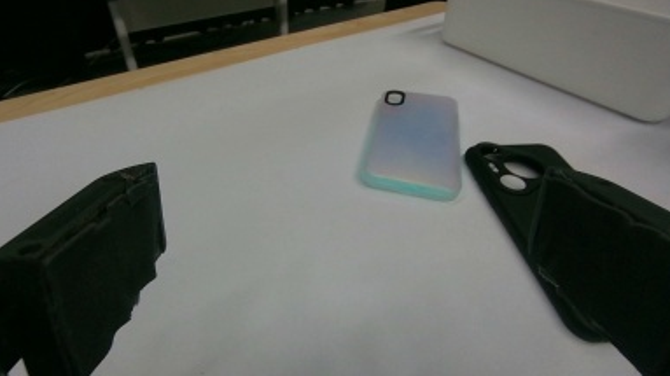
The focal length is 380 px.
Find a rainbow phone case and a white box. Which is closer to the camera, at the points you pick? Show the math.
Rainbow phone case: at (410, 163), depth ≈ 29.8 cm
White box: at (579, 30), depth ≈ 37.0 cm
Depths: 29.8 < 37.0
Closer to the camera: rainbow phone case
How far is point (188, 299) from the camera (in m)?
0.212
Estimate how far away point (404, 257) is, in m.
0.237
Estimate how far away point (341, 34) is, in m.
0.581
